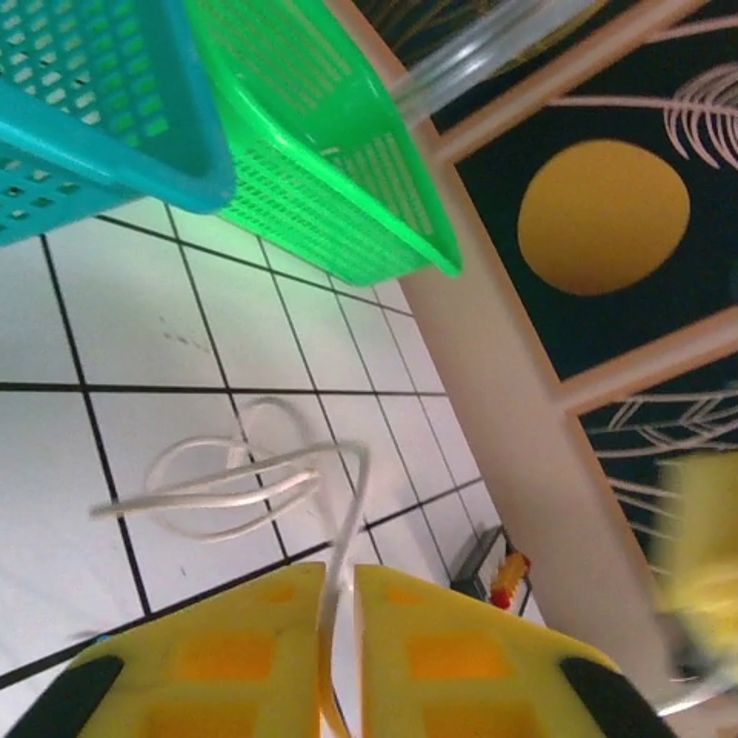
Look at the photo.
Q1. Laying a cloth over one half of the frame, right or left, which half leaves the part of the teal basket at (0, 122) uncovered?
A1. Right

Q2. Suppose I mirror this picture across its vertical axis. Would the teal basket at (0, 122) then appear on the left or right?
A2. Right

